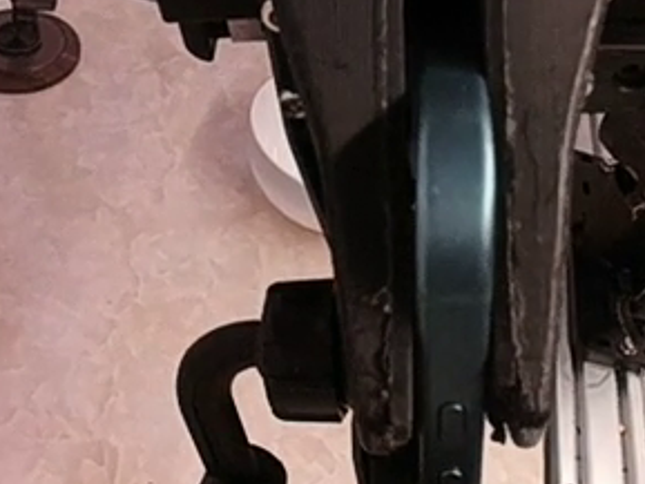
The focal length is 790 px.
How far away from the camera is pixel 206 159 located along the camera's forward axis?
506mm

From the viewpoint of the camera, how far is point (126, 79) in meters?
0.539

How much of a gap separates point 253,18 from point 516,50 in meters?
0.067

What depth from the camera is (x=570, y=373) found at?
452mm

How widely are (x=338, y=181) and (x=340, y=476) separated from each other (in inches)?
12.49

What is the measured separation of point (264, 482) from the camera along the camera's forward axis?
17.8cm

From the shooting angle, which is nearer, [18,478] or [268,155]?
[18,478]

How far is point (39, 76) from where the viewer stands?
511 mm

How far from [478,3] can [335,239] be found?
35mm

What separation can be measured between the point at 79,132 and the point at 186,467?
0.776 ft

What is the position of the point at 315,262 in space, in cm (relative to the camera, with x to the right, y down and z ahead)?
(-0.4, 1.2, 47.0)

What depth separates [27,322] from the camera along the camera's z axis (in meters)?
0.396

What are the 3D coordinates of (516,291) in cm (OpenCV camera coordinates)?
(2.0, 0.5, 8.1)

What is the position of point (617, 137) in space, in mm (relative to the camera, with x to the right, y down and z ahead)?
(174, -61, 442)

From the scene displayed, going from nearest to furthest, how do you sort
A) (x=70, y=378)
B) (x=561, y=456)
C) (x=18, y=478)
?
(x=18, y=478), (x=70, y=378), (x=561, y=456)

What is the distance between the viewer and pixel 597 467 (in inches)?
16.14

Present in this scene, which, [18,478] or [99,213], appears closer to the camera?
[18,478]

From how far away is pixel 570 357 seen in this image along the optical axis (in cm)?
46.1

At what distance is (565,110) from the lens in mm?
84

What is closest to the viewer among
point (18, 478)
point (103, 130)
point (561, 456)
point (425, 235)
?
point (425, 235)

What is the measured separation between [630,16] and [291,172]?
12.22 inches

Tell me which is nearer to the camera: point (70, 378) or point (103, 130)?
point (70, 378)
